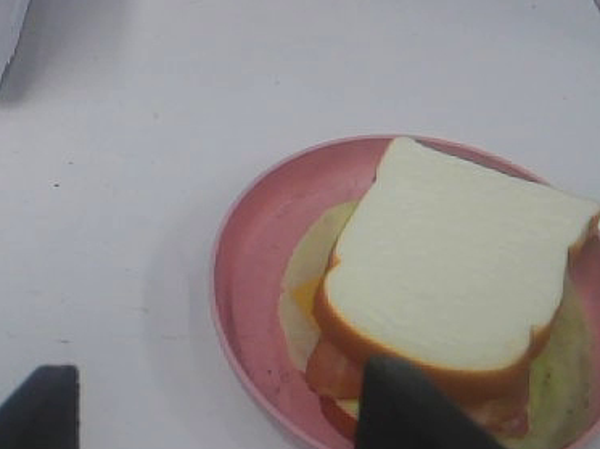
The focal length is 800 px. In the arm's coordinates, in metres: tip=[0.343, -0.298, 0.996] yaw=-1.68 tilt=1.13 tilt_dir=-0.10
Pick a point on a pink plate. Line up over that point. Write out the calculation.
Pink plate: at (271, 216)
Spot straight below the gripper: below the image
Gap right in the image ~ 0.033 m
Gap up in the image ~ 0.252 m
Image right, in the arm's axes = (cos(yaw), sin(yaw)) = (cos(-1.68), sin(-1.68)) = (-0.109, -0.994)
Image up, in the arm's axes = (-sin(yaw), cos(yaw)) = (0.994, -0.109)
Move = gap right * image right + gap up * image up = 0.033 * (-0.109, -0.994) + 0.252 * (0.994, -0.109) = (0.247, -0.060) m
Goal = tip + move = (0.343, -0.298) + (0.247, -0.060) = (0.590, -0.358) m
Distance to move = sqrt(0.247**2 + (-0.060)**2) = 0.254 m
Lined up before the move (within 0.02 m)? 0.254 >= 0.02, so no
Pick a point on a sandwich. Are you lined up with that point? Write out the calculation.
Sandwich: at (438, 272)
Spot straight below the gripper: below the image
Gap right in the image ~ 0.104 m
Gap up in the image ~ 0.175 m
Image right, in the arm's axes = (cos(yaw), sin(yaw)) = (cos(-1.68), sin(-1.68)) = (-0.109, -0.994)
Image up, in the arm's axes = (-sin(yaw), cos(yaw)) = (0.994, -0.109)
Move = gap right * image right + gap up * image up = 0.104 * (-0.109, -0.994) + 0.175 * (0.994, -0.109) = (0.163, -0.122) m
Goal = tip + move = (0.343, -0.298) + (0.163, -0.122) = (0.506, -0.420) m
Distance to move = sqrt(0.163**2 + (-0.122)**2) = 0.204 m
Lined up (within 0.02 m)? 0.204 >= 0.02, so no
